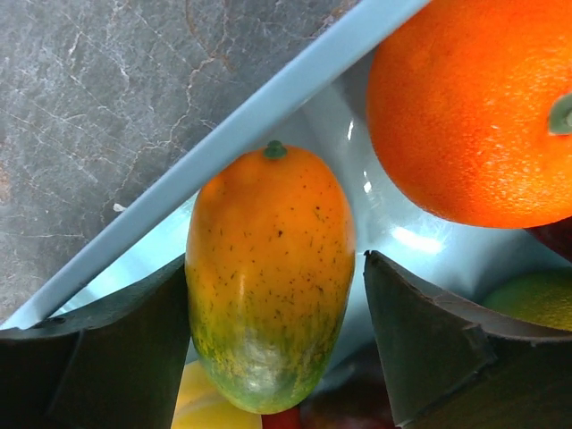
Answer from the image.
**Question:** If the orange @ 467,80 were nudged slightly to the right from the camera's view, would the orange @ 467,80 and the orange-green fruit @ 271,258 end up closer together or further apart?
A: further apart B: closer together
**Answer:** A

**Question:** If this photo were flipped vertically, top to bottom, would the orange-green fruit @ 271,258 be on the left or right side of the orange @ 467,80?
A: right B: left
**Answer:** B

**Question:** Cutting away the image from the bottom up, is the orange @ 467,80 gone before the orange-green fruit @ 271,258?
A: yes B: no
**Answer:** B

